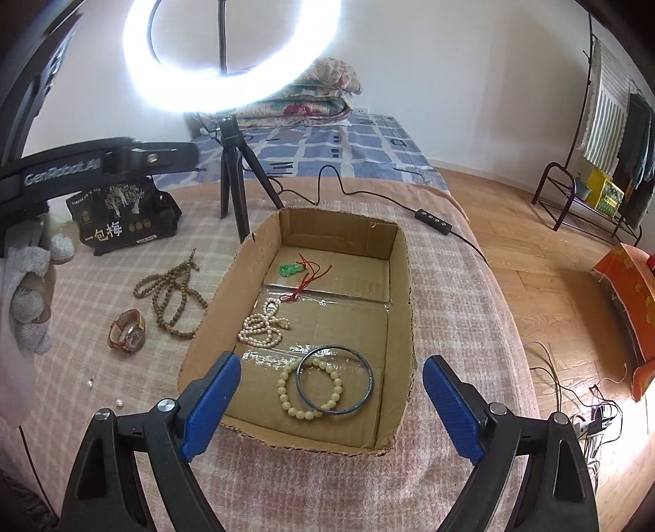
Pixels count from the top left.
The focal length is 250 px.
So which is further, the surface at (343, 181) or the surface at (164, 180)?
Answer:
Looks like the surface at (164, 180).
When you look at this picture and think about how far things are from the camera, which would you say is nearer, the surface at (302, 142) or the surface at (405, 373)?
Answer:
The closer one is the surface at (405, 373).
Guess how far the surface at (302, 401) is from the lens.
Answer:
About 211 millimetres from the camera.
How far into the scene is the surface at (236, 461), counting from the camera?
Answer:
Maybe 176 millimetres.
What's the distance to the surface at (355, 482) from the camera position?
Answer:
The camera is 167 millimetres from the surface at (355, 482).
